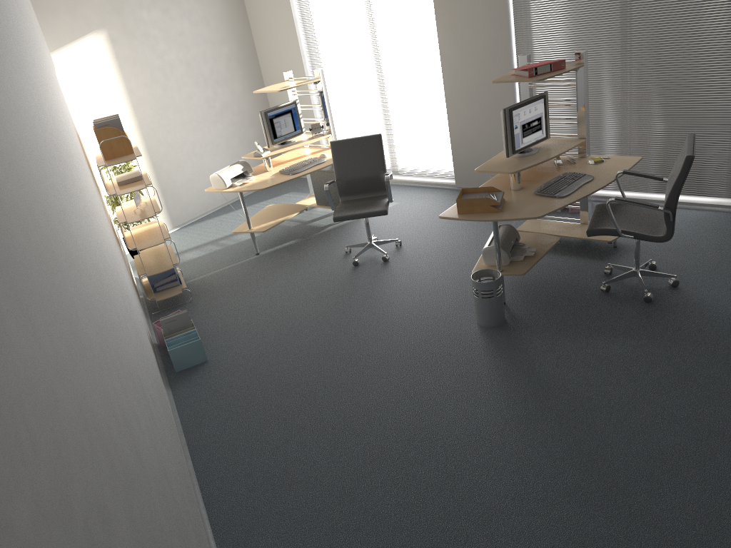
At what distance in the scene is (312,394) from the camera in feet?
13.6

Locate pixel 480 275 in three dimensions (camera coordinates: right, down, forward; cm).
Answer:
(82, 1, 453)

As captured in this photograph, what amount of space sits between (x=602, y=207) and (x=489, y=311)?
3.86 ft

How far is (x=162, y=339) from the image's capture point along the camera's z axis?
16.6 feet

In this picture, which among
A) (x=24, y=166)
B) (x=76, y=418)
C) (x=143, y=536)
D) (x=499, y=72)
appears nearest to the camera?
(x=76, y=418)

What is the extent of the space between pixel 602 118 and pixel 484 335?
2735mm

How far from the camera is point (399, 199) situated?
7225mm

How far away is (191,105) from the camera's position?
7.60 metres

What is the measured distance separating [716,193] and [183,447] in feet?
15.9

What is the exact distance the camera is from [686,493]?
2.94 m

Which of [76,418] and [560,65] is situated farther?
[560,65]

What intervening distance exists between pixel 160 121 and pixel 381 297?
3.82 m

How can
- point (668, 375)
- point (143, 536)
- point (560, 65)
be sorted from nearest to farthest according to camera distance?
1. point (143, 536)
2. point (668, 375)
3. point (560, 65)

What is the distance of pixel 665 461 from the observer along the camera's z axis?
3132 mm

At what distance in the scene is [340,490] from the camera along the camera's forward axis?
11.0 feet

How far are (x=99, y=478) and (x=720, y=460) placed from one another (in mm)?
3008

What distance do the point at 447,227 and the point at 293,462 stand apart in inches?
130

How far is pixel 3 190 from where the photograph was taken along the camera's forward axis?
3.78 ft

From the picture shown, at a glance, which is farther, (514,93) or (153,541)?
(514,93)

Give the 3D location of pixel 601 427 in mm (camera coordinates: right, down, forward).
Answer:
(1275, 828, 3421)

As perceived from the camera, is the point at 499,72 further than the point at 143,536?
Yes

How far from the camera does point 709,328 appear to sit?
4.03 metres

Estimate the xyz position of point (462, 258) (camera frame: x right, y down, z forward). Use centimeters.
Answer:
(85, -13, 557)
